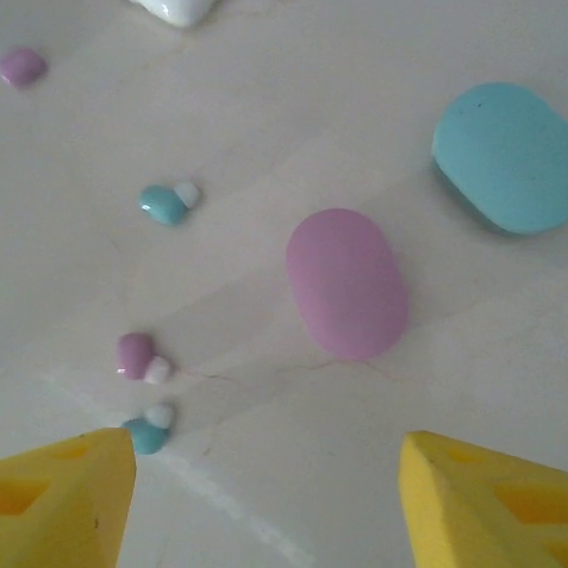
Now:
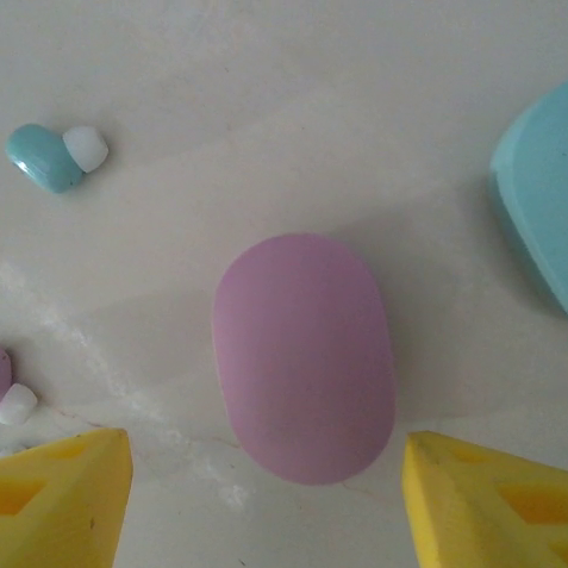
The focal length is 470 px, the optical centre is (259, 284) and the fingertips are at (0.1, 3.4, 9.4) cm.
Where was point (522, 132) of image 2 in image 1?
[439, 129]
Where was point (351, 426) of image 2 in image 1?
[381, 316]
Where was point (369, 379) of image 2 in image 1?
[386, 284]
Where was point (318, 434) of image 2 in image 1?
[361, 324]
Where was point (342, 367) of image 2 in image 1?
[368, 280]
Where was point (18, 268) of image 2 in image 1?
[148, 280]
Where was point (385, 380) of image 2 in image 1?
[395, 284]
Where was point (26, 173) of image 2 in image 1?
[153, 215]
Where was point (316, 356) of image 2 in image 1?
[351, 277]
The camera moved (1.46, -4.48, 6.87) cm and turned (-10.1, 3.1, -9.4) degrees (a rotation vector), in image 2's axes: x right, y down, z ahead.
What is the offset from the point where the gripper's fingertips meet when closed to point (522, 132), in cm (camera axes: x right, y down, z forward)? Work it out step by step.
Match in image 1: (439, 129)
Lens distortion: small
With the camera's turn undone = (439, 129) rotated by (10.1, -3.1, 9.4) degrees = (453, 68)
Parallax in x = 453 − 522 = -69 px
Pixels from centre = 453 − 259 = 194 px
Depth = (focal length × move right − pixels from centre × move ahead) ÷ parallax = (470 × 1.46 − 194 × 6.87) ÷ (-69) = (686.2 − 1332.78) ÷ (-69) = -646.58 ÷ (-69) = 9.4 cm
Right of the camera = (x − centre x) × depth ÷ focal length = (522 − 259) × 9.4 ÷ 470 = 5.3 cm
Down from the camera = (y − centre y) × depth ÷ focal length = (132 − 284) × 9.4 ÷ 470 = -3.0 cm
Offset = (right, down, depth) − fingertips = (5.3, -3.0, 9.4) − (0.1, 3.4, 9.4) = (5.2, -6.4, 0.0) cm
Between the fingers? no
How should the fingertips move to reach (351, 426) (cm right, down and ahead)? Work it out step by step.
Match in image 1: (381, 316)
Lens distortion: small
With the camera's turn undone = (381, 316) rotated by (10.1, -3.1, 9.4) degrees = (354, 251)
Parallax in y = 251 − 426 = -175 px
Pixels from centre = 251 − 284 = -33 px
Depth = (focal length × move down − pixels from centre × move ahead) ÷ parallax = (470 × (-4.48) − (-33) × 6.87) ÷ (-175) = (-2105.6 − (-226.71)) ÷ (-175) = -1878.89 ÷ (-175) = 10.7 cm
Right of the camera = (x − centre x) × depth ÷ focal length = (351 − 259) × 10.7 ÷ 470 = 2.1 cm
Down from the camera = (y − centre y) × depth ÷ focal length = (426 − 284) × 10.7 ÷ 470 = 3.2 cm
Offset = (right, down, depth) − fingertips = (2.1, 3.2, 10.7) − (0.1, 3.4, 9.4) = (2.0, -0.2, 1.3) cm
Between the fingers? maybe
